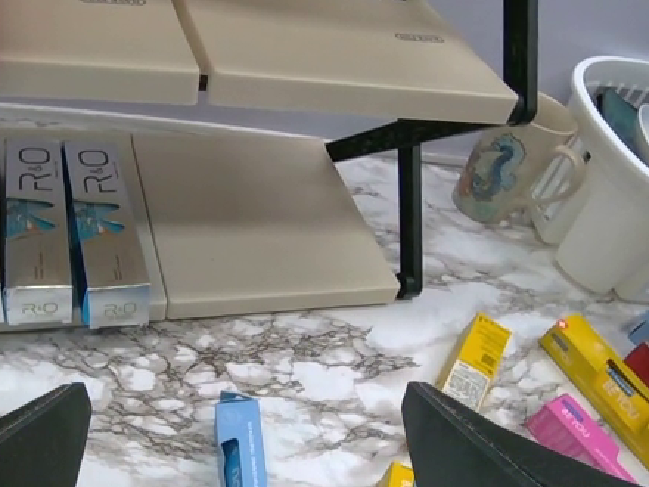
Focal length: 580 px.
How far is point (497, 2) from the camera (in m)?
0.669
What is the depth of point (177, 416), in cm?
45.5
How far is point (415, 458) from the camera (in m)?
0.137
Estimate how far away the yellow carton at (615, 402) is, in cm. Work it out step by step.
Real size ≈ 4.7 cm
Edges: (602, 415), (639, 381)
Size in the image = √((639 − 602)² + (415 − 381)²) = 50 px
Depth = focal length × real size ÷ size in the image = 580 × 4.7 ÷ 50 = 54.5 cm
